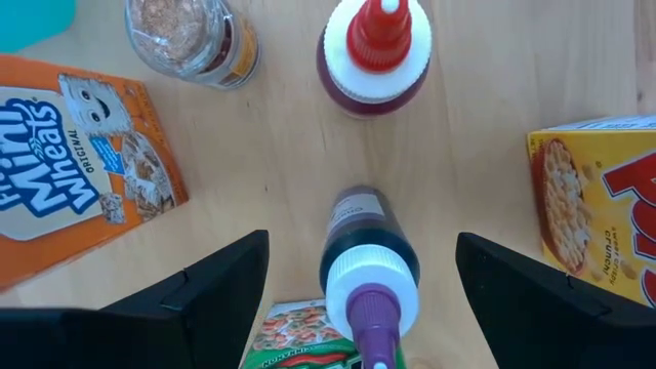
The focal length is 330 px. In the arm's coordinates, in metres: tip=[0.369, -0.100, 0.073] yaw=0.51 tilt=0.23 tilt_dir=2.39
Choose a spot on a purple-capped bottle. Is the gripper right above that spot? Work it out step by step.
Purple-capped bottle: pixel (369, 271)
Going straight down, the gripper lands at: (361, 245)
Error right in the image: about 0.002 m
Error up in the image: about -0.002 m
Image right, in the arm's axes = (cos(yaw), sin(yaw)) = (cos(0.51), sin(0.51)) = (0.873, 0.488)
Image up, in the arm's axes = (-sin(yaw), cos(yaw)) = (-0.488, 0.873)
Move = error right * image right + error up * image up = 0.002 * (0.873, 0.488) + (-0.002) * (-0.488, 0.873) = (0.003, -0.001) m
Goal = tip + move = (0.369, -0.100) + (0.003, -0.001) = (0.372, -0.101) m
Distance to move = sqrt(0.003^2 + (-0.001)^2) = 0.003 m
Lined up (within 0.02 m)? 0.003 < 0.02, so yes
